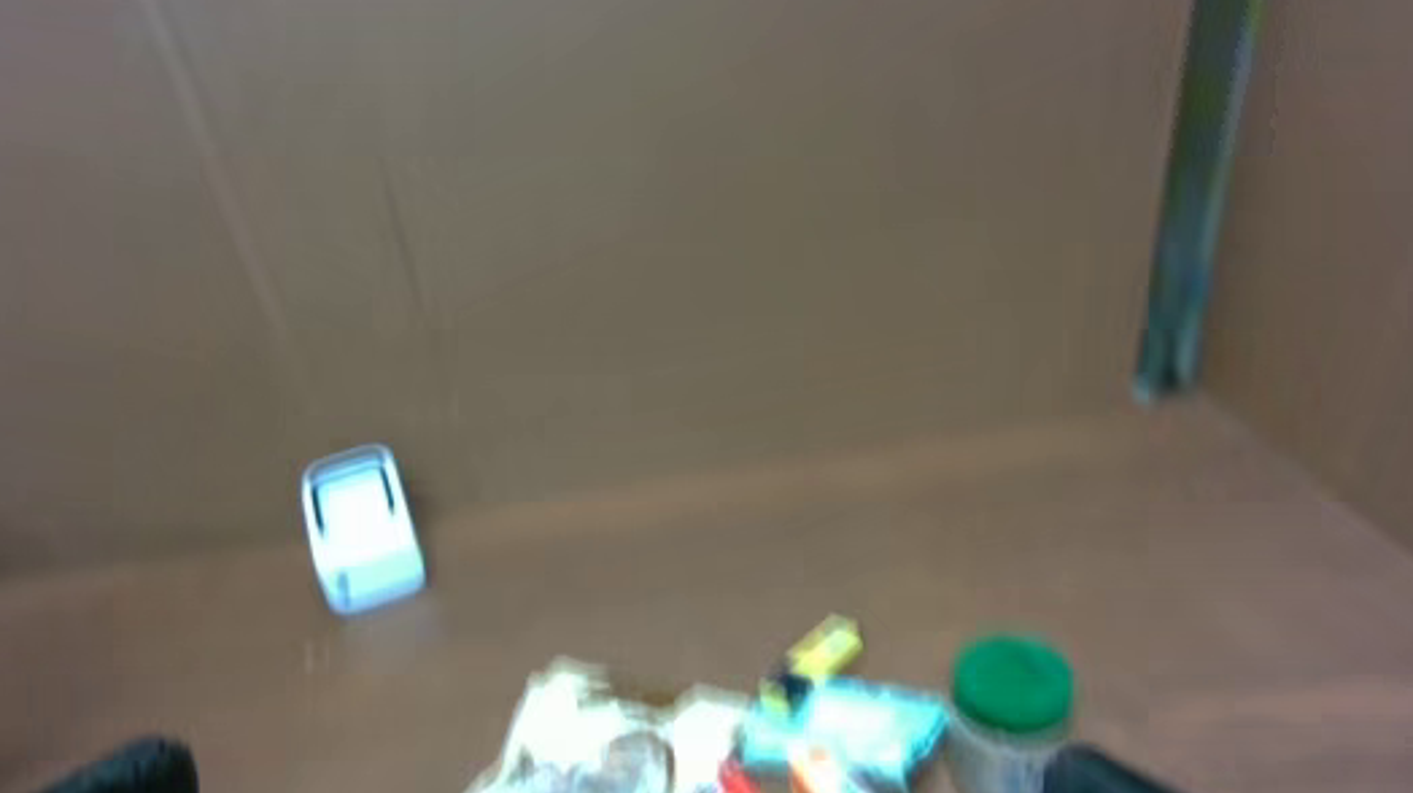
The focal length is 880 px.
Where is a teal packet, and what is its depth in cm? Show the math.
Pixel: (880, 724)
Edge pixels: (751, 716), (938, 747)
Apparent span = sqrt((938 - 751)**2 + (747 - 716)**2) = 190 px
Physical span ~ 11.6 cm
Distance = focal length * physical span / apparent span = 880 * 11.6 / 190 = 53.7 cm
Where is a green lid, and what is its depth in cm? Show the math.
Pixel: (1012, 670)
Edge pixels: (953, 683), (1071, 683)
Apparent span = 1071 - 953 = 118 px
Physical span ~ 6.3 cm
Distance = focal length * physical span / apparent span = 880 * 6.3 / 118 = 47.0 cm
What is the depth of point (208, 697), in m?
0.74
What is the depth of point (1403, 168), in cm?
57.4
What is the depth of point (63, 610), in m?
0.90
